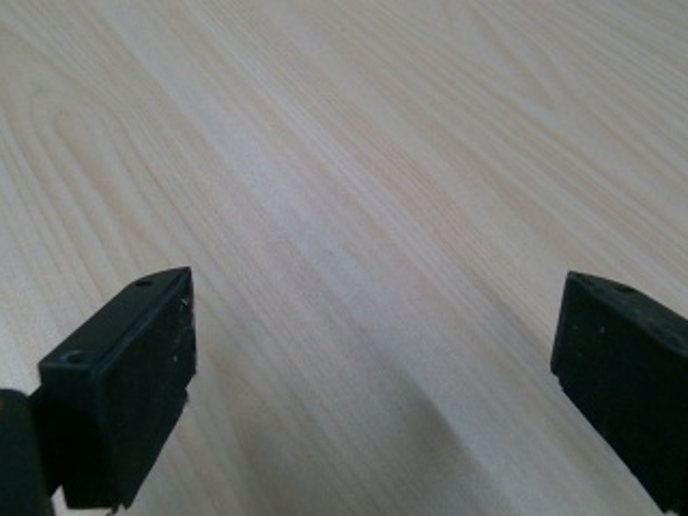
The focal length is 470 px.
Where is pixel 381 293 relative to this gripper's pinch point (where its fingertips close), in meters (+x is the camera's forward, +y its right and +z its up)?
(0.031, 0.006, -0.004)

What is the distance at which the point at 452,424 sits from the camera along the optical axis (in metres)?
0.127

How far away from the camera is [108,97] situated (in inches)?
6.53

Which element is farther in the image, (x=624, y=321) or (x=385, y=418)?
(x=385, y=418)

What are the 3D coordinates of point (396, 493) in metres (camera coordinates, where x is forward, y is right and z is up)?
(0.117, 0.013, -0.059)

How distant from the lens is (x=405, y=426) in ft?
0.410

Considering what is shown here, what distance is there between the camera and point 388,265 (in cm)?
14.8

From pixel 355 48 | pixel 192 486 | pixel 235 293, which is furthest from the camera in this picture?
pixel 355 48

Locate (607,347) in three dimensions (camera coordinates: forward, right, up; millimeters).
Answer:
(84, 47, -16)

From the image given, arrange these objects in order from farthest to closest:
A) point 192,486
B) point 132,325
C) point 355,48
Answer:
1. point 355,48
2. point 192,486
3. point 132,325

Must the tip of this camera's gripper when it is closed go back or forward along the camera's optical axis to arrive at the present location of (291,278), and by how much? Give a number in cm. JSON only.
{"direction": "forward", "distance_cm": 2.9}

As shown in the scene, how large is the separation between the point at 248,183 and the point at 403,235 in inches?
2.14

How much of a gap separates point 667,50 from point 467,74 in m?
0.109

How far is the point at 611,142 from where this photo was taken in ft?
0.624

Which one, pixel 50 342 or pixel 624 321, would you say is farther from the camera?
pixel 50 342

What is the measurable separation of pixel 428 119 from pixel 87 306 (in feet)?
0.446

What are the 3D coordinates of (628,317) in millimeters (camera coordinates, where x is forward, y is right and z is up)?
(79, 47, -10)

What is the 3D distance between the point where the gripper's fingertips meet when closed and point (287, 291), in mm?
35

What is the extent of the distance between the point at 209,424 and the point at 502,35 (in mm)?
205

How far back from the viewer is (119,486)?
6.2 centimetres

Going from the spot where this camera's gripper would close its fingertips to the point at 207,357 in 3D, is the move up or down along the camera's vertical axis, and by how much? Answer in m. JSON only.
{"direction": "down", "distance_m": 0.021}

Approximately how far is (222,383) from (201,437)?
14mm

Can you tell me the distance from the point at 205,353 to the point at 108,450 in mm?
68

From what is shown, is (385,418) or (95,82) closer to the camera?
(385,418)

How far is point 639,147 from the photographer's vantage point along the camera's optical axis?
0.627ft

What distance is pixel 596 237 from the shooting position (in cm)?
16.6

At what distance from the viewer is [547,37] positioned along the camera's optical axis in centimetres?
22.0
